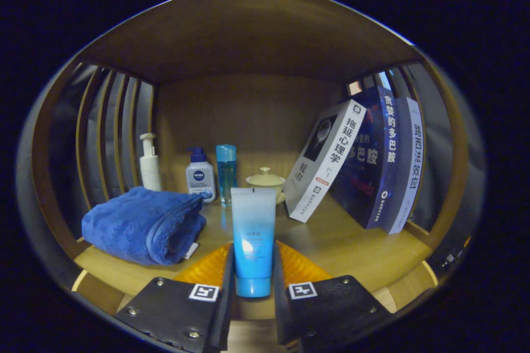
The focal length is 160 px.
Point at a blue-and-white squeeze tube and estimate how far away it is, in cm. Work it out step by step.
Location: (252, 235)
Edges: (233, 243), (273, 243)
Size in pixels = 273 - 233 = 40 px
Real size ≈ 3.3 cm
Depth = focal length * real size / size in pixels = 160 * 3.3 / 40 = 13.2 cm
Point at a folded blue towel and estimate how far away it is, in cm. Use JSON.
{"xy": [145, 226], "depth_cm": 13.5}
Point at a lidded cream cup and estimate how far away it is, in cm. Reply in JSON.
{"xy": [265, 180], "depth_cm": 29.8}
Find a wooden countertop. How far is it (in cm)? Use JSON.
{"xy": [354, 250], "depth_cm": 16.7}
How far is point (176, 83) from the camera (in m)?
0.319
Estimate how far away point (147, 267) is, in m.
0.133
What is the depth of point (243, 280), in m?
0.113
